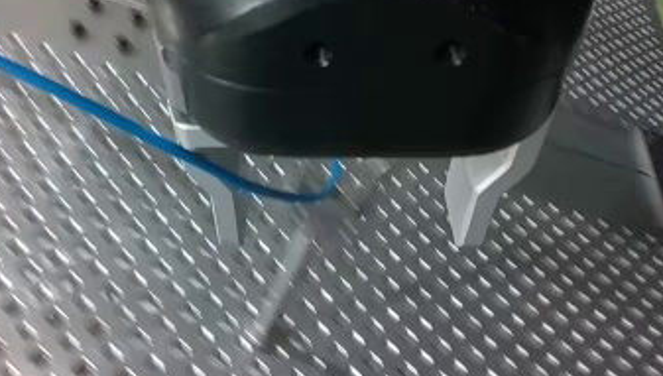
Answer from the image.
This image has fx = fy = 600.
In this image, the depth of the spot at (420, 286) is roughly 35.9 centimeters.
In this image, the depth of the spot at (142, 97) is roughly 37.9 centimeters.
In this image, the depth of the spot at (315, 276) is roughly 34.1 centimeters.
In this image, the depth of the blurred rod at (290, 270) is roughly 33.7 centimeters.
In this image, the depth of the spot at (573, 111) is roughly 52.2 centimeters.
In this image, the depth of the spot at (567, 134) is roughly 49.9 centimeters.
